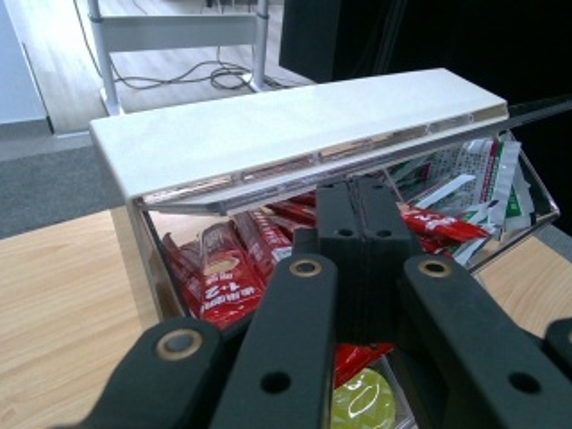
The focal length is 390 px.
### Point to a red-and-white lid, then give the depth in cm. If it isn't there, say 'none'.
none

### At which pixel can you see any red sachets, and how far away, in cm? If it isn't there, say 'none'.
(222, 276), 15.8 cm

